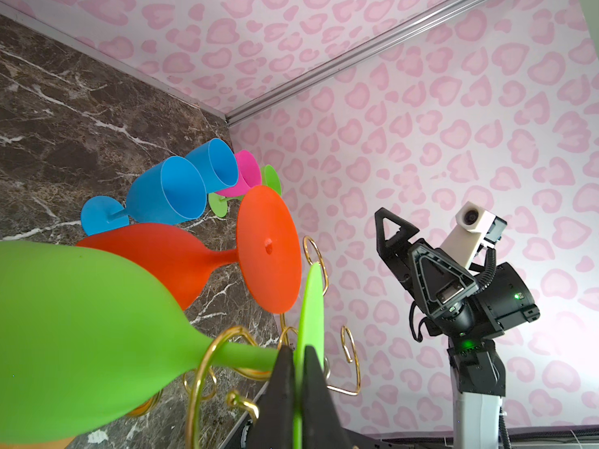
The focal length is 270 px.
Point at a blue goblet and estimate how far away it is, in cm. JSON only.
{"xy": [155, 187], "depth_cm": 33.8}
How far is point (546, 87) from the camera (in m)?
0.656
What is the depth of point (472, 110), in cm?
70.9
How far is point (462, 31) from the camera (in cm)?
70.6
